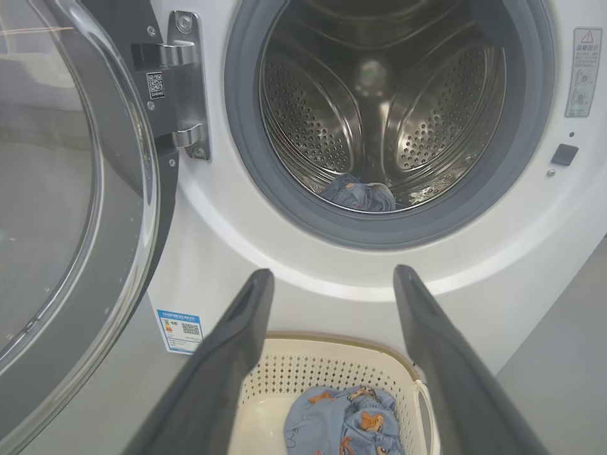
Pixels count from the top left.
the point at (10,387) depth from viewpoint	187 millimeters
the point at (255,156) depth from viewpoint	351 millimeters
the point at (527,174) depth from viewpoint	314 millimeters
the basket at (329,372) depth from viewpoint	501 millimeters
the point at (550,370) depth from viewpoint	584 millimeters
